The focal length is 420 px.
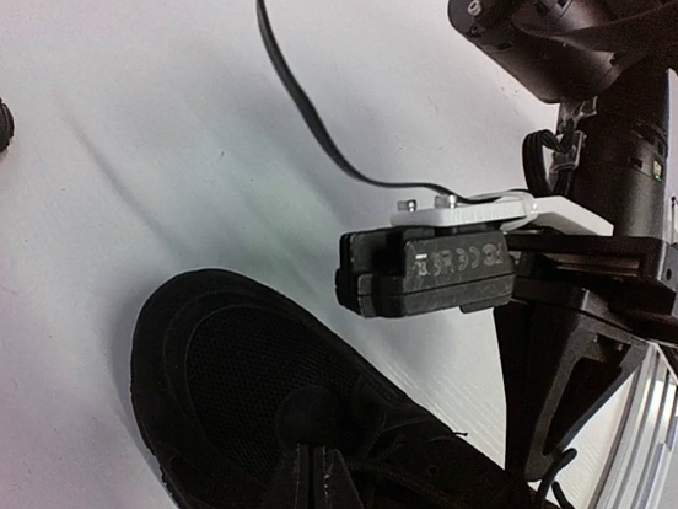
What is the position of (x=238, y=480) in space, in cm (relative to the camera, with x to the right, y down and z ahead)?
(-3.3, 7.7, 12.6)

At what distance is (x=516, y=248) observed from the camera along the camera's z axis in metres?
0.16

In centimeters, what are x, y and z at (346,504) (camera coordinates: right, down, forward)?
(0.2, 4.6, 6.8)

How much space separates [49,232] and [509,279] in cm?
21.0

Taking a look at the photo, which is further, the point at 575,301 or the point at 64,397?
the point at 64,397

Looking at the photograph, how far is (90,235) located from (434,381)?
210 mm

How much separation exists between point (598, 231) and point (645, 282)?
0.98 inches

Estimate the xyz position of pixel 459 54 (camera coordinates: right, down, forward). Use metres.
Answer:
(0.135, -0.217, 0.411)

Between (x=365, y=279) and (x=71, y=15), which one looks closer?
(x=365, y=279)

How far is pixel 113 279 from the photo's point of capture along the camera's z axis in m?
0.19

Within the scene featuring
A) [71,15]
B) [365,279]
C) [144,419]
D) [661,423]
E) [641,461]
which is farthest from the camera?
[661,423]

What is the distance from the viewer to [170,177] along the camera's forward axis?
220 mm

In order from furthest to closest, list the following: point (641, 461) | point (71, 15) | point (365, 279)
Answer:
point (641, 461) → point (71, 15) → point (365, 279)

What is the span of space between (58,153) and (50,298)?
8.6cm

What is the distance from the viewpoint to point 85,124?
20.9 centimetres

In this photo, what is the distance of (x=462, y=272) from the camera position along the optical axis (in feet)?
0.39

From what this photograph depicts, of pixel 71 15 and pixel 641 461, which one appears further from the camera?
pixel 641 461

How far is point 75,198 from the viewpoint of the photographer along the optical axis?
19.2cm

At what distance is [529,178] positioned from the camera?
13.4 cm

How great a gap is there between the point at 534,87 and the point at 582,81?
21 mm

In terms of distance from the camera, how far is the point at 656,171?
0.455 feet

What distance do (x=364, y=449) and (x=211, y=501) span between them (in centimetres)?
5.9

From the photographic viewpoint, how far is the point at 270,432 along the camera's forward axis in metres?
0.13
